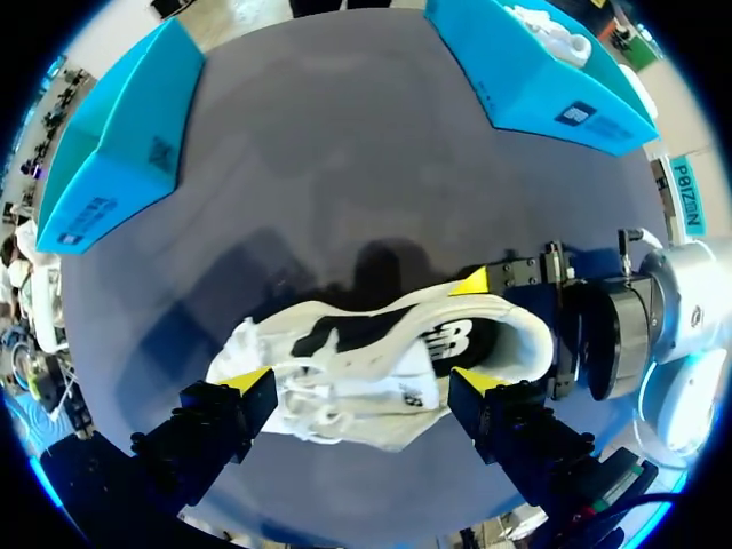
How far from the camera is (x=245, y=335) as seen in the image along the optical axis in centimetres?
15.8

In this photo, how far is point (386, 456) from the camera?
229 millimetres

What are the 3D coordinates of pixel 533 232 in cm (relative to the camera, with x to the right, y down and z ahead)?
(19.6, -5.5, 22.7)

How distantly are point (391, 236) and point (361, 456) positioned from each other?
25.1 centimetres

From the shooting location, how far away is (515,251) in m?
0.227

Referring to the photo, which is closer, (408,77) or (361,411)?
(361,411)

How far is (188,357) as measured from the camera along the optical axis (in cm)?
22.9

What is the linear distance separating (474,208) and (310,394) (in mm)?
227

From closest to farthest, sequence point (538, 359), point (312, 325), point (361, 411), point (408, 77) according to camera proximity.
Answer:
point (538, 359), point (361, 411), point (312, 325), point (408, 77)

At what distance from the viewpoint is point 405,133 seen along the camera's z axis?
0.226m

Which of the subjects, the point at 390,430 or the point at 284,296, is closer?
the point at 390,430

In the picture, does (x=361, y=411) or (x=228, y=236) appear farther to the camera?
(x=228, y=236)

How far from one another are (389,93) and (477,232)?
7.67 inches

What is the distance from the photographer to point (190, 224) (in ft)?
0.744

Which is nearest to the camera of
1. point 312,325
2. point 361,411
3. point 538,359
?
point 538,359

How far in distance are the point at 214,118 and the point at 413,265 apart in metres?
0.322

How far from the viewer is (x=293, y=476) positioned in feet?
0.754

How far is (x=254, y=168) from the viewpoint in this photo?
0.742 feet

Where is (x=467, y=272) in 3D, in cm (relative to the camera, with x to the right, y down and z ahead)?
(10.4, -0.7, 22.8)

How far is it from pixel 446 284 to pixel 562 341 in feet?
0.405

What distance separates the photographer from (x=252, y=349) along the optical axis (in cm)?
15.5

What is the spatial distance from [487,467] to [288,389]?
303mm

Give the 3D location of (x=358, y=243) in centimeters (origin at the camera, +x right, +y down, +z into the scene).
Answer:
(-0.5, -3.5, 22.7)
